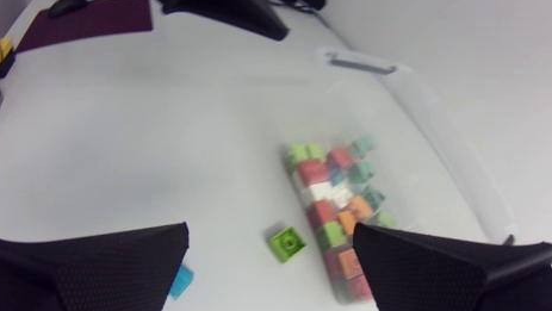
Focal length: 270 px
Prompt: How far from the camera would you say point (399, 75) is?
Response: 35.4 cm

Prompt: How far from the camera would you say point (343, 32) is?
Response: 79.1 cm

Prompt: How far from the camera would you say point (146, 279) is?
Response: 6.8 cm

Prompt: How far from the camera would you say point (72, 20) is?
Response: 47.1 cm

